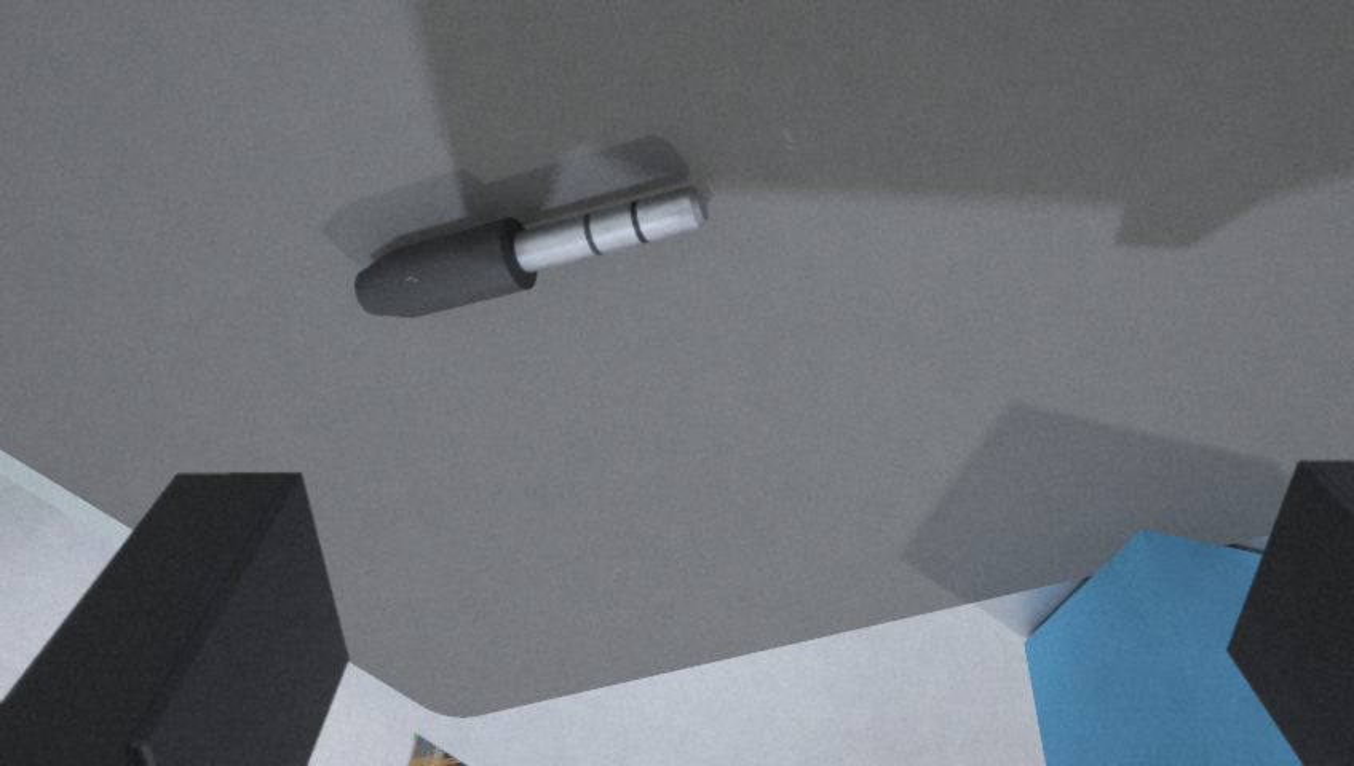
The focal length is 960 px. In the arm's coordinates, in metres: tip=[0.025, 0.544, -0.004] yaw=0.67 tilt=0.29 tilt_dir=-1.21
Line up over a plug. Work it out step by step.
Plug: pixel (514, 254)
Going straight down, the gripper lands at: (794, 150)
Offset right in the picture ~ -0.040 m
Offset up in the picture ~ -0.015 m
Picture right, in the arm's axes = (cos(yaw), sin(yaw)) = (cos(0.67), sin(0.67)) = (0.784, 0.621)
Picture up, in the arm's axes = (-sin(yaw), cos(yaw)) = (-0.621, 0.784)
Move = offset right * picture right + offset up * picture up = -0.040 * (0.784, 0.621) + (-0.015) * (-0.621, 0.784) = (-0.022, -0.037) m
New position = tip + move = (0.025, 0.544) + (-0.022, -0.037) = (0.003, 0.507) m
Distance to move = sqrt((-0.022)**2 + (-0.037)**2) = 0.043 m
Lined up to begin with (within 0.02 m)? 0.043 >= 0.02, so no
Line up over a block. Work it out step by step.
Block: pixel (1153, 664)
Going straight down, the gripper lands at: (794, 150)
Offset right in the picture ~ 0.074 m
Offset up in the picture ~ -0.090 m
Picture right, in the arm's axes = (cos(yaw), sin(yaw)) = (cos(0.67), sin(0.67)) = (0.784, 0.621)
Picture up, in the arm's axes = (-sin(yaw), cos(yaw)) = (-0.621, 0.784)
Move = offset right * picture right + offset up * picture up = 0.074 * (0.784, 0.621) + (-0.090) * (-0.621, 0.784) = (0.114, -0.025) m
New position = tip + move = (0.025, 0.544) + (0.114, -0.025) = (0.139, 0.519) m
Distance to move = sqrt(0.114**2 + (-0.025)**2) = 0.117 m
Lined up to begin with (within 0.02 m)? 0.117 >= 0.02, so no
